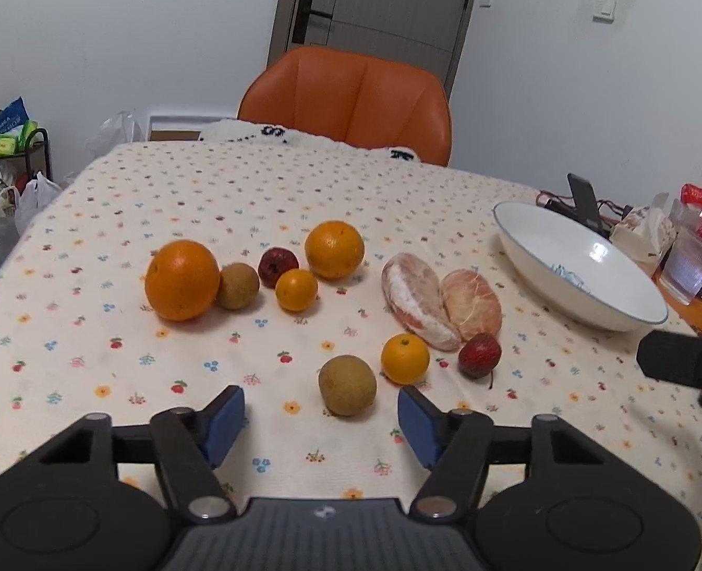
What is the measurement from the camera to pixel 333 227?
25.1 cm

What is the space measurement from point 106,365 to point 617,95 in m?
1.331

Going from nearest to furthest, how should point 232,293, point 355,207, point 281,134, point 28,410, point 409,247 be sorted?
1. point 28,410
2. point 232,293
3. point 409,247
4. point 355,207
5. point 281,134

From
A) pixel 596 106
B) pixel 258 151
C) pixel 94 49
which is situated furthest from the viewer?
pixel 94 49

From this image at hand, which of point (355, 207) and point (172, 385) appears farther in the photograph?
point (355, 207)

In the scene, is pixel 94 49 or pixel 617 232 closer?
pixel 617 232

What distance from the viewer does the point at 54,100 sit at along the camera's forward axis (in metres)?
1.191

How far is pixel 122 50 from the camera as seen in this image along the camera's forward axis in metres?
1.200

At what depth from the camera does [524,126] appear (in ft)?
4.210

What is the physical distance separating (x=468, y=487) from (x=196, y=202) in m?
0.317

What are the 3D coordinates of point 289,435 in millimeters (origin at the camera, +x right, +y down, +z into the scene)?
(-26, 64, 155)

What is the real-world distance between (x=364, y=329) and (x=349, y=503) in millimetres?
166

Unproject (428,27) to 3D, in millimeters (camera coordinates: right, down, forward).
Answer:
(382, -1207, 1501)

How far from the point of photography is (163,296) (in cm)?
17.6

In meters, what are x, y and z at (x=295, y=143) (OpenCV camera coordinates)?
(-0.111, -0.293, 0.756)

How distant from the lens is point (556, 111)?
44.39 inches

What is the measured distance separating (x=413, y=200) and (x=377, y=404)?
0.983 ft

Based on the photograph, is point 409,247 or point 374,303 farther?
point 409,247

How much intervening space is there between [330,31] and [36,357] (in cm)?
171.2

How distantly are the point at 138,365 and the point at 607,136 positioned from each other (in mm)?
1288

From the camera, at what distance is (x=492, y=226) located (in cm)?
42.2

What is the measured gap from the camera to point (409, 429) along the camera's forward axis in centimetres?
12.9

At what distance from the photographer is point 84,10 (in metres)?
1.014
